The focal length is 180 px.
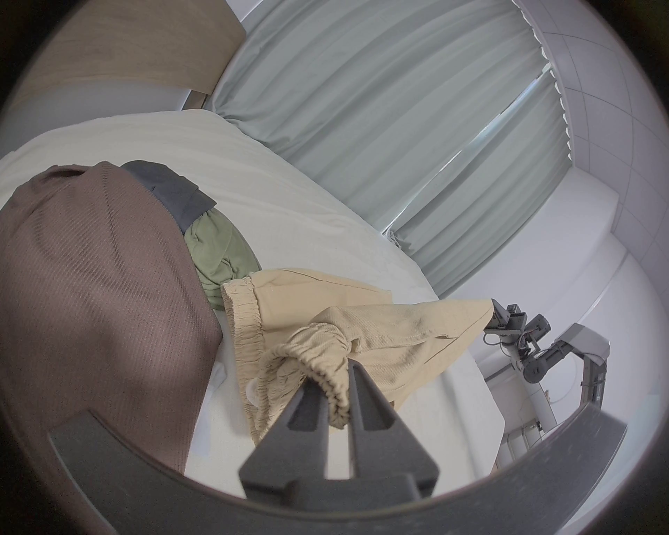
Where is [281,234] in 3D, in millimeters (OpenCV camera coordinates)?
(-110, -67, 364)

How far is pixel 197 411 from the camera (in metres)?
0.092

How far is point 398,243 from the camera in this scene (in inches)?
57.96

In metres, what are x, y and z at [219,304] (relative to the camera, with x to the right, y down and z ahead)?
(-0.126, 0.041, 0.177)

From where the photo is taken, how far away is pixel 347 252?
0.562 meters

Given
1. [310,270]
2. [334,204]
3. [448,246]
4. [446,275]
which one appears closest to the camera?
[310,270]

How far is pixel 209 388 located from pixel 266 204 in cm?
38.2

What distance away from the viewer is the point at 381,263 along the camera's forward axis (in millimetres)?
744

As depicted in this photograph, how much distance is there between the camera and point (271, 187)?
0.499 meters

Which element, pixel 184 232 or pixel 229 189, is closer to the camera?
pixel 184 232

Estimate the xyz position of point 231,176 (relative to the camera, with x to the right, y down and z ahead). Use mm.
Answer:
(-251, -222, 375)

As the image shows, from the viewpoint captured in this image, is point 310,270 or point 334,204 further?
point 334,204

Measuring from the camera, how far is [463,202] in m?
1.245

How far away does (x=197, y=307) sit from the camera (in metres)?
0.142

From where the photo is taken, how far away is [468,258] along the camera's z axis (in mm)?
1661

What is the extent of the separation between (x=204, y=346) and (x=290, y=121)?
109.4cm

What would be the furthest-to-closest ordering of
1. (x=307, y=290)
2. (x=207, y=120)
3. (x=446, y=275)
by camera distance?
(x=446, y=275), (x=207, y=120), (x=307, y=290)

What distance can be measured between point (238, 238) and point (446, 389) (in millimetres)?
607

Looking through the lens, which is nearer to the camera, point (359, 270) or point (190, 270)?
point (190, 270)

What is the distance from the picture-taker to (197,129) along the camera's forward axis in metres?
0.418

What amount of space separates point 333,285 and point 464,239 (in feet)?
5.761

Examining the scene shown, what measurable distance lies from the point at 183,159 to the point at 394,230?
4.572ft

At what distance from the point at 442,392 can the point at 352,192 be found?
1158 mm
